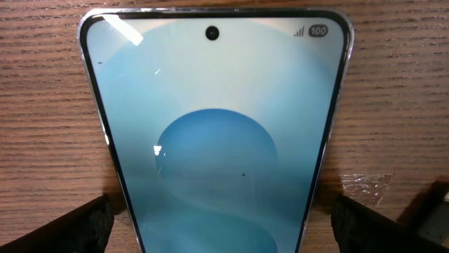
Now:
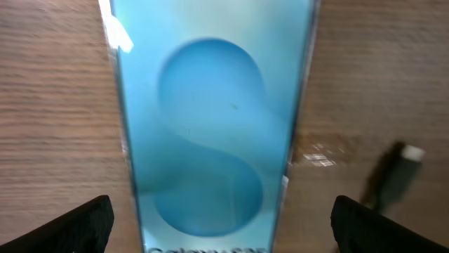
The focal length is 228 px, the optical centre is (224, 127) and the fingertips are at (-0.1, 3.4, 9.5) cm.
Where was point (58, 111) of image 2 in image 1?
[46, 166]
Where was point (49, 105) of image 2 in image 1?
[36, 161]
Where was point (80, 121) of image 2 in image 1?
[70, 174]
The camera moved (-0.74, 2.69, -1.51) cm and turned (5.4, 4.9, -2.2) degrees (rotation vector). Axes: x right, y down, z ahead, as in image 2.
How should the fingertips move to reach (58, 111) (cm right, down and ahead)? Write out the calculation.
In image 1: (46, 166)
Lens distortion: small
With the camera's turn undone = (46, 166) rotated by (-5.4, -4.9, 2.2) degrees = (6, 184)
Disparity in y = 184 − 111 = 73 px
Pixels from centre = 184 − 127 = 57 px
Depth = (focal length × move down − pixels from centre × move ahead) ÷ disparity = (228 × 2.69 − 57 × (-1.51)) ÷ 73 = (613.32 − (-86.07)) ÷ 73 = 699.39 ÷ 73 = 9.6 cm
Right of the camera = (x − centre x) × depth ÷ focal length = (58 − 224) × 9.6 ÷ 228 = -7.0 cm
Down from the camera = (y − centre y) × depth ÷ focal length = (111 − 127) × 9.6 ÷ 228 = -0.7 cm
From the fingertips = (right, down, depth) − fingertips = (-7.0, -0.7, 9.6) − (-0.1, 3.4, 9.5) = (-6.9, -4.1, 0.1) cm
Between the fingers? no
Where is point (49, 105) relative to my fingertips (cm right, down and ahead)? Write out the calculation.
In image 1: (36, 161)
Lens distortion: small
With the camera's turn undone = (36, 161) rotated by (-5.4, -4.9, 2.2) degrees = (-5, 179)
Disparity in y = 179 − 105 = 74 px
Pixels from centre = 179 − 127 = 52 px
Depth = (focal length × move down − pixels from centre × move ahead) ÷ disparity = (228 × 2.69 − 52 × (-1.51)) ÷ 74 = (613.32 − (-78.52)) ÷ 74 = 691.84 ÷ 74 = 9.3 cm
Right of the camera = (x − centre x) × depth ÷ focal length = (49 − 224) × 9.3 ÷ 228 = -7.1 cm
Down from the camera = (y − centre y) × depth ÷ focal length = (105 − 127) × 9.3 ÷ 228 = -0.9 cm
From the fingertips = (right, down, depth) − fingertips = (-7.1, -0.9, 9.3) − (-0.1, 3.4, 9.5) = (-7.0, -4.3, -0.2) cm
Between the fingers? no
